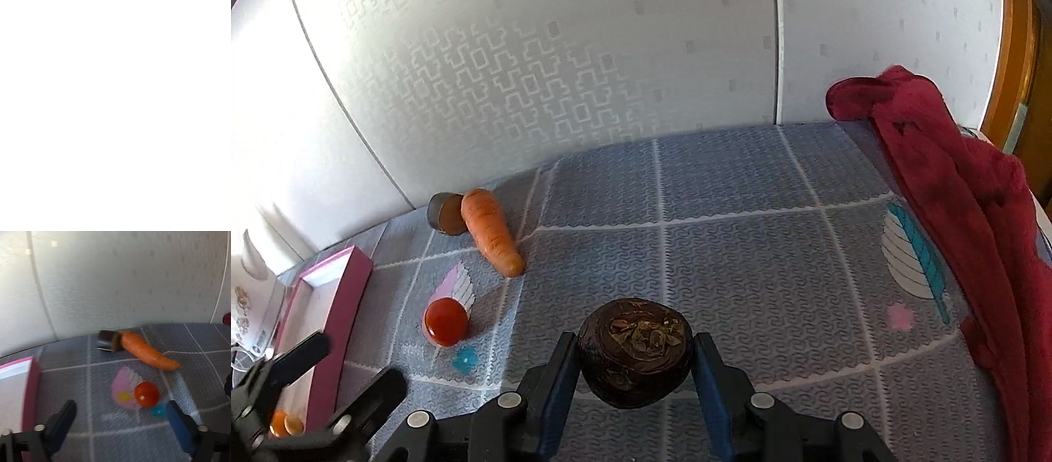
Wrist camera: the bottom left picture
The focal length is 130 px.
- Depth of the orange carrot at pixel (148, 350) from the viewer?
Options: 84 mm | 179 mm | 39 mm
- 179 mm
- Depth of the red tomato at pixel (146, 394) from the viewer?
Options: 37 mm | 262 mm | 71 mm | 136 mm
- 136 mm
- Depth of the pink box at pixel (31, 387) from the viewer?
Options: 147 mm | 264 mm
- 147 mm
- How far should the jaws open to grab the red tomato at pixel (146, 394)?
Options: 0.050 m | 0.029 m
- 0.029 m
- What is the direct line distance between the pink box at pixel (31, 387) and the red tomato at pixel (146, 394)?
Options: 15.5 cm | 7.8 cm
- 15.5 cm
